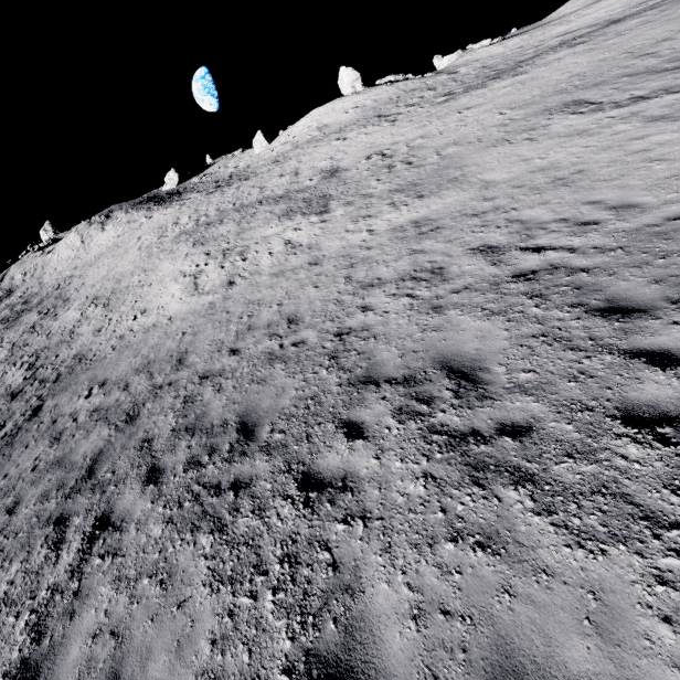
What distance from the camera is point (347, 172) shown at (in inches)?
852

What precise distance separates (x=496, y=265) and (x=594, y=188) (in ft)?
11.9

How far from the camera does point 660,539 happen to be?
9.62ft

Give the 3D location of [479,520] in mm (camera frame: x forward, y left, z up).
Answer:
(3672, -1459, -1877)

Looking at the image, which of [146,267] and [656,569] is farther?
[146,267]

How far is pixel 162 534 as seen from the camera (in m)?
5.44

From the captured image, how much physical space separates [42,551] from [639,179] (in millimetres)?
14459

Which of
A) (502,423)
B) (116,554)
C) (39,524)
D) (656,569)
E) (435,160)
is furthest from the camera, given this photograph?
(435,160)

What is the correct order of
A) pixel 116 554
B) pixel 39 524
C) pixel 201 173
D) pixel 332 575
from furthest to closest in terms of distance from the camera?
pixel 201 173 > pixel 39 524 > pixel 116 554 > pixel 332 575

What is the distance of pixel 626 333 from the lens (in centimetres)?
483

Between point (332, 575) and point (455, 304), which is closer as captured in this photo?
point (332, 575)

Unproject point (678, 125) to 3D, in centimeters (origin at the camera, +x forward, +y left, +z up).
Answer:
(936, -916, 582)

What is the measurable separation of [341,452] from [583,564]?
10.1 feet

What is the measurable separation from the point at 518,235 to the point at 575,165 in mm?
4043

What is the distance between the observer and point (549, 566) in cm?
311

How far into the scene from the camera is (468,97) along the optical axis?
898 inches

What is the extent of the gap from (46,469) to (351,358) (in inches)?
322

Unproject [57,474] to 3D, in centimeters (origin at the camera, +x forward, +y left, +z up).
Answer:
(849, 667, -316)

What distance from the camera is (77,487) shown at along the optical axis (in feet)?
25.0

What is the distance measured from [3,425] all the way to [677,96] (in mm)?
25202

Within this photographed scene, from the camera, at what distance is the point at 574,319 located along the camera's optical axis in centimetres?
550

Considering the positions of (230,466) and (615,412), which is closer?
(615,412)

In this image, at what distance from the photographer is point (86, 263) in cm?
3704
